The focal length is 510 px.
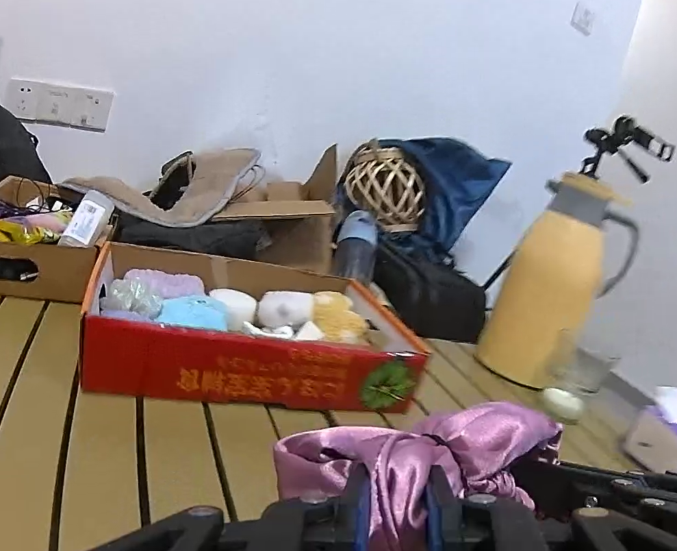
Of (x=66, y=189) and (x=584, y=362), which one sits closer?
(x=584, y=362)

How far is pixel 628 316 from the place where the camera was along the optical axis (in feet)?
6.843

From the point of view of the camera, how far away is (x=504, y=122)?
4.310 feet

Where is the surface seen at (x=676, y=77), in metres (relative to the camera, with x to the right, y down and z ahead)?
(1.644, -1.084, 2.033)

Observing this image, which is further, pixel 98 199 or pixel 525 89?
pixel 525 89

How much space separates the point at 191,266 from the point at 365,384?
10.55 inches

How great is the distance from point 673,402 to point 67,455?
637 mm

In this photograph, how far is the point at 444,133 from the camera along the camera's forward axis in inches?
49.94

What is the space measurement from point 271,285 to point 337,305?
9.3 cm

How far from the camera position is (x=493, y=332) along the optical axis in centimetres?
69.6

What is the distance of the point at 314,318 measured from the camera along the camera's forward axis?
0.590 meters

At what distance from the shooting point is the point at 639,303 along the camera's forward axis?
205.1 centimetres

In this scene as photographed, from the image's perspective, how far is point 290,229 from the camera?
2.741ft

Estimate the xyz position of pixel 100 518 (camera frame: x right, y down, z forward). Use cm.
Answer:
(-15.0, 14.0, 26.2)

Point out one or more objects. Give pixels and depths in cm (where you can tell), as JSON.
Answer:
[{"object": "purple satin cloth", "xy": [402, 470]}, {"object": "red carton", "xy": [238, 367], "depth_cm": 41.4}, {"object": "desk", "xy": [60, 443], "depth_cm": 31.4}]

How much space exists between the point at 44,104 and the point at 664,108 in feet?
8.325

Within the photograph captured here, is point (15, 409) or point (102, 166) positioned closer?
point (15, 409)

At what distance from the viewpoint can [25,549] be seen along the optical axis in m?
0.217
